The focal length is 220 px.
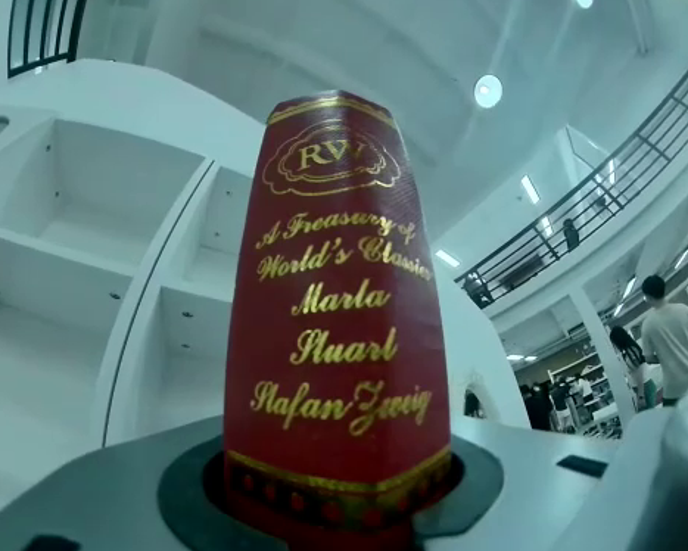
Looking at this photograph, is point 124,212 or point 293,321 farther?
point 124,212

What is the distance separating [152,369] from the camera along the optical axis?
21.1cm

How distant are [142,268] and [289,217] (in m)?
0.227

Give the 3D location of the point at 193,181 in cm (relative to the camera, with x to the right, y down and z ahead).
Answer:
(-25.2, -16.7, 32.1)

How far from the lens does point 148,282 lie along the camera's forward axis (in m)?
0.194

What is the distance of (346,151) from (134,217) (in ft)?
1.948

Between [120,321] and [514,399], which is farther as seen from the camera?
[514,399]

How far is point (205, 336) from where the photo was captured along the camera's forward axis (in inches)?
11.71

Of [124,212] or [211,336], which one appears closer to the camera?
[211,336]

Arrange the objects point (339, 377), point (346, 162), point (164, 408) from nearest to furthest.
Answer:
point (339, 377) < point (346, 162) < point (164, 408)

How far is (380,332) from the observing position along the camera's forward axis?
7.6 cm

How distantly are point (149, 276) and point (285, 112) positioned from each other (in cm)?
22.2

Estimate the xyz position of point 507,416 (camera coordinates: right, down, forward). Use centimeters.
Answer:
(96.5, 77.8, 98.8)

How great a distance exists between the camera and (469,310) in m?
1.509

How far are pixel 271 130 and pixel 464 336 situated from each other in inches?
53.74

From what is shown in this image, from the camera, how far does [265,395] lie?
7.1cm

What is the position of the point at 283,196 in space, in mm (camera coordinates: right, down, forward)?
(-27, -37, 98)

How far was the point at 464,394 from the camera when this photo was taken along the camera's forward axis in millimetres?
768

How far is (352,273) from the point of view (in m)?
0.083

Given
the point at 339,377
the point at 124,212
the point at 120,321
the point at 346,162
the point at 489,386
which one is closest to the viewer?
the point at 339,377

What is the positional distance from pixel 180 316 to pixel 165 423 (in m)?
0.216

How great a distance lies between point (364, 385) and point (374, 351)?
0.040 ft

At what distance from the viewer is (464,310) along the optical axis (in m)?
1.442
